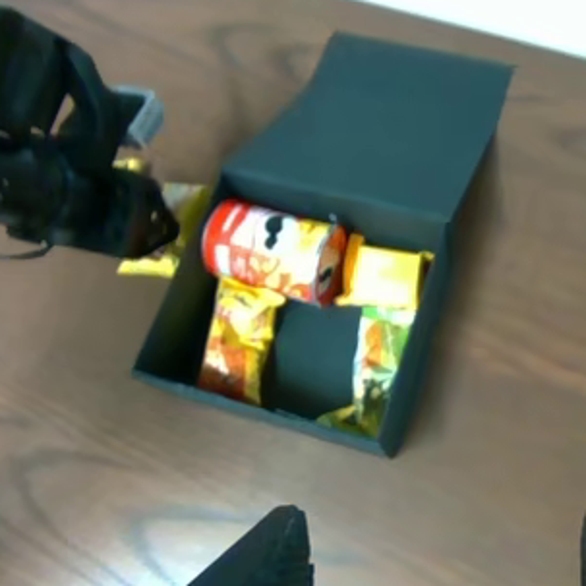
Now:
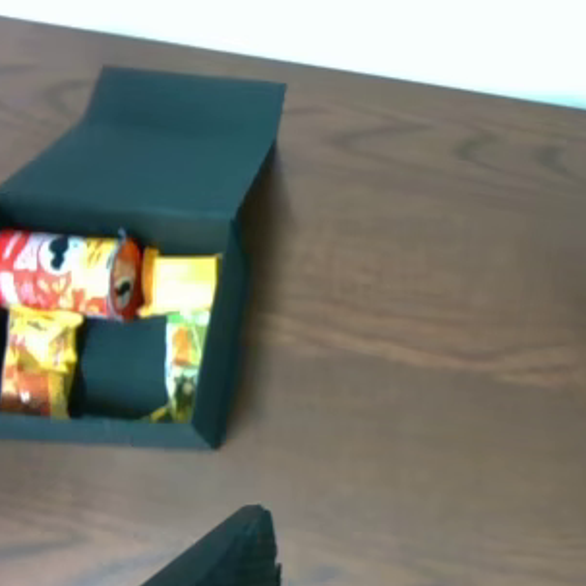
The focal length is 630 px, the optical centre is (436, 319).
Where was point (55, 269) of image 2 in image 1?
[267, 249]
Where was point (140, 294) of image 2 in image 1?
[340, 282]
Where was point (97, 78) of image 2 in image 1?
[327, 43]
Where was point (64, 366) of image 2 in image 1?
[261, 343]
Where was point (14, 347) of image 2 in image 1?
[220, 318]
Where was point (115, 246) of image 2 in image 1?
[325, 233]
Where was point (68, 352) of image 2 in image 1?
[266, 330]
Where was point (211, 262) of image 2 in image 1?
[416, 259]
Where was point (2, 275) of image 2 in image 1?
[219, 248]
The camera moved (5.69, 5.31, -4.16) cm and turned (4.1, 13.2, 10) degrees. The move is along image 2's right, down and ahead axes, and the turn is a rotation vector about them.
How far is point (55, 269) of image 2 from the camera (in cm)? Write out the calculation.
Match in image 1: (267, 249)
Lens distortion: small
With the camera's turn undone = (267, 249) rotated by (-4.1, -13.2, -10) degrees = (93, 336)
Parallax in y = 336 - 269 = 67 px
Pixels from centre = 336 - 319 = 17 px
Depth = (focal length * move down - pixels from centre * move ahead) / parallax = (630 * 5.31 - 17 * (-4.16)) / 67 = (3345.3 - (-70.72)) / 67 = 3416.02 / 67 = 51.0 cm
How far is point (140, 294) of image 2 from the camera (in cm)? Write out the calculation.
Match in image 1: (340, 282)
Lens distortion: small
With the camera's turn undone = (340, 282) rotated by (-4.1, -13.2, -10) degrees = (183, 358)
Parallax in y = 358 - 294 = 64 px
Pixels from centre = 358 - 319 = 39 px
Depth = (focal length * move down - pixels from centre * move ahead) / parallax = (630 * 5.31 - 39 * (-4.16)) / 64 = (3345.3 - (-162.24)) / 64 = 3507.54 / 64 = 54.8 cm
